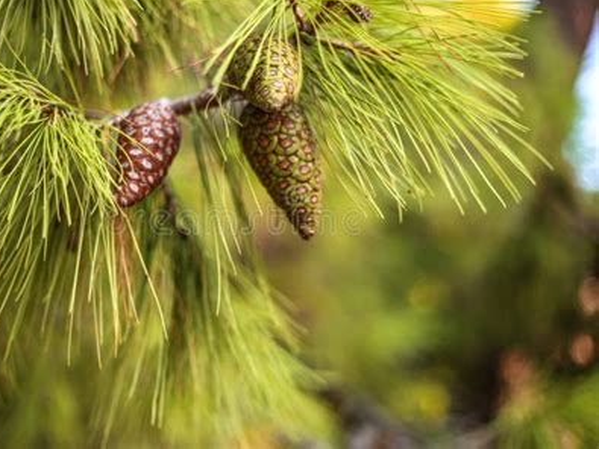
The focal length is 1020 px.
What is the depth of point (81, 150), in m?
0.500
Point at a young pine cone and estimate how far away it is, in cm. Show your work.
Position in the image: (285, 161)
Edges: (258, 108), (314, 232)
Size in pixels = sqrt((314 - 258)**2 + (232 - 108)**2) = 136 px
True size ~ 7.2 cm
Depth = focal length * true size / size in pixels = 1020 * 7.2 / 136 = 54.0 cm
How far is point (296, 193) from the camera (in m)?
0.540
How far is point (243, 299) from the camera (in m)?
0.676
